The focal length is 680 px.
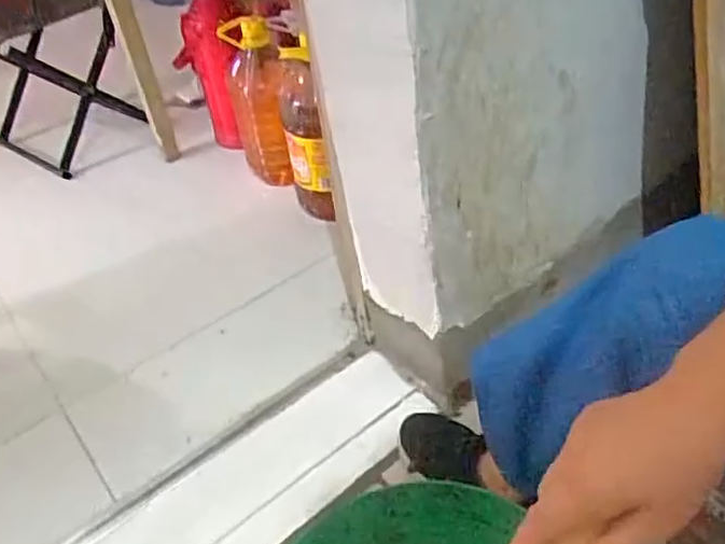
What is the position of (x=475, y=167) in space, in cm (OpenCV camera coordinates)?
(13.2, -12.1, 77.6)

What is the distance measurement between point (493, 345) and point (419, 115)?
0.251 meters

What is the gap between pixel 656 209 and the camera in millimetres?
1028

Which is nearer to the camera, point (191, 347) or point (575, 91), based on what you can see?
point (575, 91)

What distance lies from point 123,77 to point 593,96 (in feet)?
3.645

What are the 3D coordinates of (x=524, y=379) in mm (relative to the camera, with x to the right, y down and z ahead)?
(169, 112, 707)

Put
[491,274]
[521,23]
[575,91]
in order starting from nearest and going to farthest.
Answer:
1. [521,23]
2. [575,91]
3. [491,274]

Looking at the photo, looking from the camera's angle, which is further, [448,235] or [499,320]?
[499,320]

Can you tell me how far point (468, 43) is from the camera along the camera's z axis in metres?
0.648

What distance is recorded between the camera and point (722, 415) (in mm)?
349

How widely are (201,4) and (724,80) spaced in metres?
0.955

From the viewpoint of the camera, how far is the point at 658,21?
78.4 centimetres

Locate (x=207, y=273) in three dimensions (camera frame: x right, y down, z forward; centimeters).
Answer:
(-29.2, 0.0, 131.2)

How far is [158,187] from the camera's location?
4.919 feet

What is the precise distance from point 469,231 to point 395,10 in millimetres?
304

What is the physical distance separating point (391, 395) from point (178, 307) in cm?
51.2

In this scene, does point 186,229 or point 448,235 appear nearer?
point 448,235

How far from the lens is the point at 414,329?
91.7 cm

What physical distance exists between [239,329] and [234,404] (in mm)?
158

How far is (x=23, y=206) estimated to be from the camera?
57.98 inches

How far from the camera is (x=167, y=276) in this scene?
129.4cm

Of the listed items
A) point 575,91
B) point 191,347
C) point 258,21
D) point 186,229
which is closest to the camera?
point 575,91

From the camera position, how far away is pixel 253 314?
115.6cm
